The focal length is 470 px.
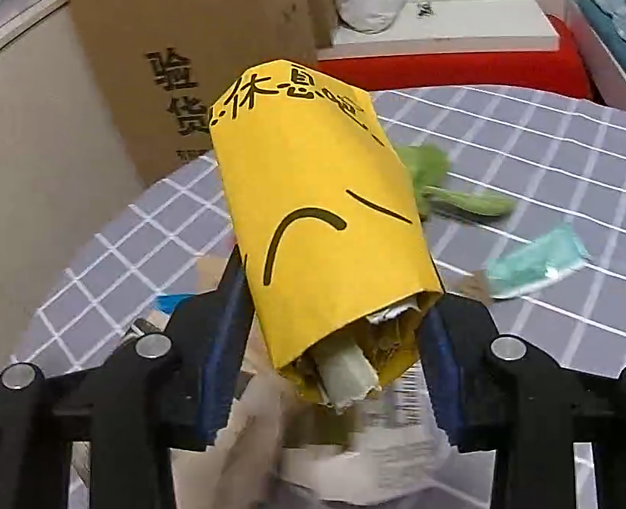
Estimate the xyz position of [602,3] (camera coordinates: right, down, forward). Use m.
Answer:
(0.827, -0.660, 0.984)

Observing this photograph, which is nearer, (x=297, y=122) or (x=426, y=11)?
(x=297, y=122)

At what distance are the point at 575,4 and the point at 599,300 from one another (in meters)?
1.35

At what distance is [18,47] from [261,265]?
37.21 inches

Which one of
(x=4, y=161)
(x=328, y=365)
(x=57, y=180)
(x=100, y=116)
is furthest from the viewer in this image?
(x=100, y=116)

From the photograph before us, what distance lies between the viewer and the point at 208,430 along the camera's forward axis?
74 millimetres

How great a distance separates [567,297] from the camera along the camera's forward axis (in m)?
0.24

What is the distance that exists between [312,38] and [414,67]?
0.29m

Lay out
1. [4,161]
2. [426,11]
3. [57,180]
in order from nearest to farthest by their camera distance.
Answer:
[4,161] < [57,180] < [426,11]

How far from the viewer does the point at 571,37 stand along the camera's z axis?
3.735 ft

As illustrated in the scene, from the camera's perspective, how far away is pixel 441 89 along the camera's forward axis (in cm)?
39.3

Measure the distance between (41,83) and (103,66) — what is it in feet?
0.53

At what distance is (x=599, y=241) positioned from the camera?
255 mm

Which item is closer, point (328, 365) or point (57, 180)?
point (328, 365)

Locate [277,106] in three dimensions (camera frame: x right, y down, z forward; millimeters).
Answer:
(-9, -38, 117)

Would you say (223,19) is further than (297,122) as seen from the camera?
Yes

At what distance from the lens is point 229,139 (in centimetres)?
12.2

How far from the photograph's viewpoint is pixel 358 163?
0.10 m

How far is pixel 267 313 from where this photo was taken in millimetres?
97

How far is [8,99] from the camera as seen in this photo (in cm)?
74.1

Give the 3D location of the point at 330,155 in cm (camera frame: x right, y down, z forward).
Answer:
(0.4, -2.3, 10.5)

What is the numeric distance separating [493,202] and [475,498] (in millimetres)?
179

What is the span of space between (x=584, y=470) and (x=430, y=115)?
0.30m
